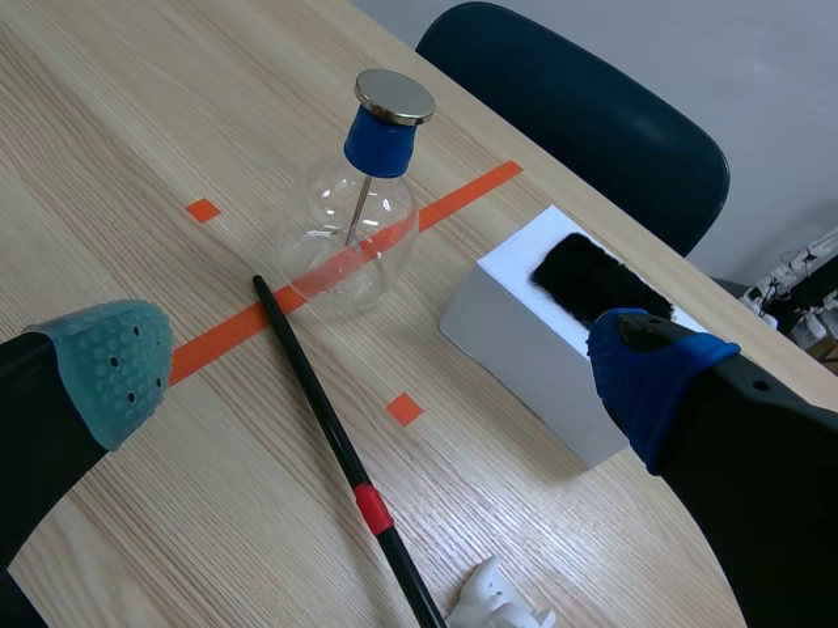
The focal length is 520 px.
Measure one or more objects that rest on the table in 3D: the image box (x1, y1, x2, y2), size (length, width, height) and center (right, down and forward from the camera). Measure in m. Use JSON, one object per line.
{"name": "clear glass flask", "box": [276, 69, 435, 311], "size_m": [0.085, 0.062, 0.157], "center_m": [-0.042, -0.068, 0.336]}
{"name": "white box", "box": [440, 207, 627, 468], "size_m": [0.154, 0.105, 0.081], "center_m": [0.112, 0.016, 0.387]}

